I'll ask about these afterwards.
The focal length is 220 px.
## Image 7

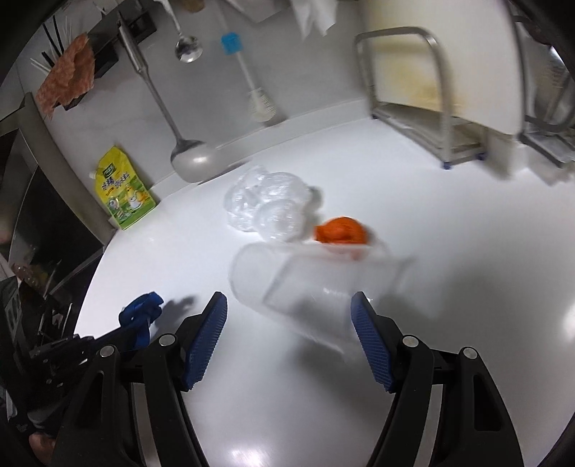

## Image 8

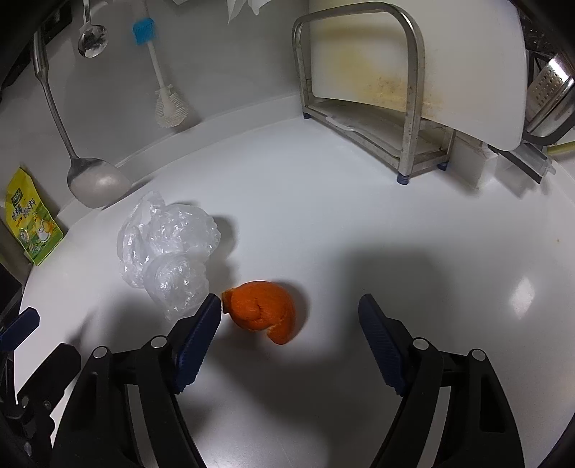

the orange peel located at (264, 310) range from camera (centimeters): 10
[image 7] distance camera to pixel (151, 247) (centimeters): 31
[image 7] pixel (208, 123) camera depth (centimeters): 34
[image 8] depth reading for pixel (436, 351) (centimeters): 6
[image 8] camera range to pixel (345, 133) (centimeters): 24
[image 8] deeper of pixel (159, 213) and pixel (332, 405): pixel (159, 213)
